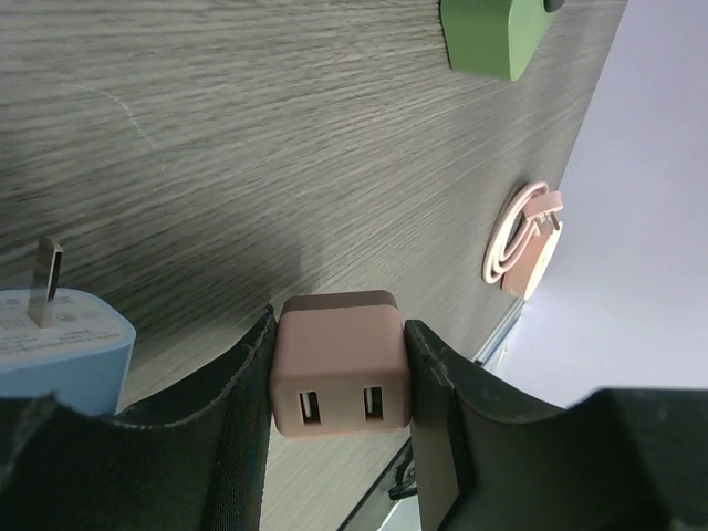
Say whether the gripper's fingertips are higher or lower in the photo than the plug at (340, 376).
Higher.
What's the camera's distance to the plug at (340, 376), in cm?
11.4 centimeters.
